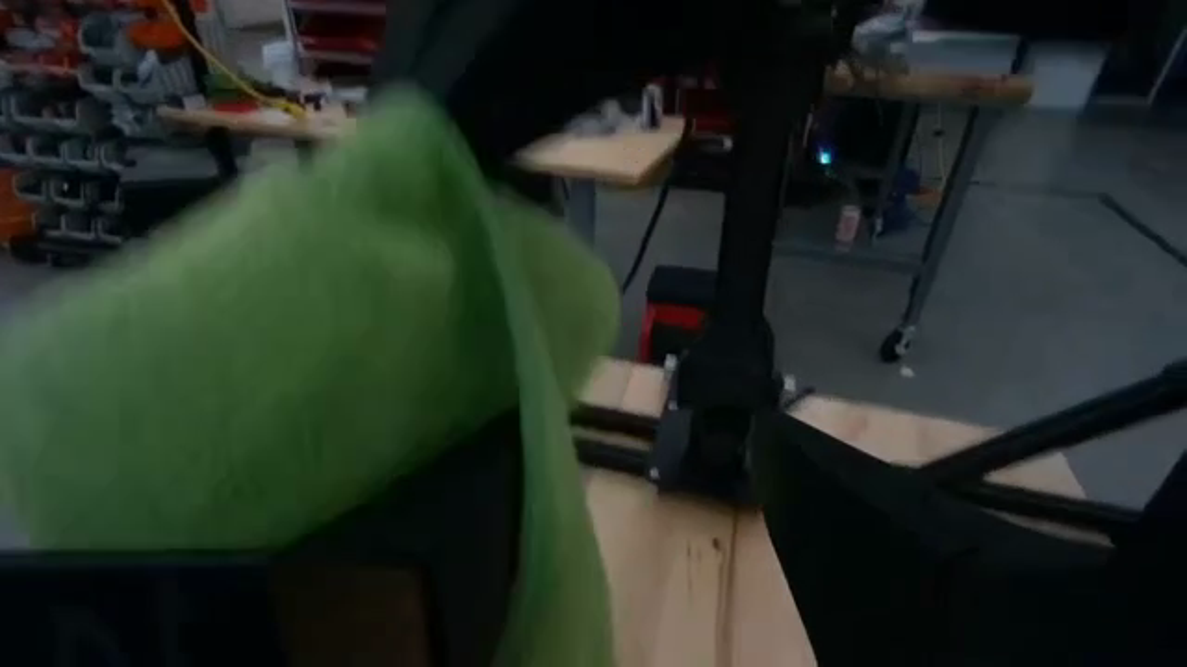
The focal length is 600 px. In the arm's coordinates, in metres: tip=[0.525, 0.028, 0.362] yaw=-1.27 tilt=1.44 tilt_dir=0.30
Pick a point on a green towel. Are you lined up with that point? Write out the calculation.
Green towel: pixel (303, 295)
Going straight down, the gripper lands: below the picture
Offset right in the picture: about -0.046 m
Offset up in the picture: about -0.026 m, after correcting for the viewing angle (in raw pixels, the point is above the landing spot)
Picture right, in the arm's axes = (cos(yaw), sin(yaw)) = (cos(-1.27), sin(-1.27)) = (0.296, -0.955)
Picture up, in the arm's axes = (-sin(yaw), cos(yaw)) = (0.955, 0.296)
Move = offset right * picture right + offset up * picture up = -0.046 * (0.296, -0.955) + (-0.026) * (0.955, 0.296) = (-0.038, 0.036) m
New position = tip + move = (0.525, 0.028) + (-0.038, 0.036) = (0.487, 0.064) m
Distance to move = sqrt((-0.038)^2 + 0.036^2) = 0.052 m
Lined up (within 0.02 m)? 0.052 >= 0.02, so no
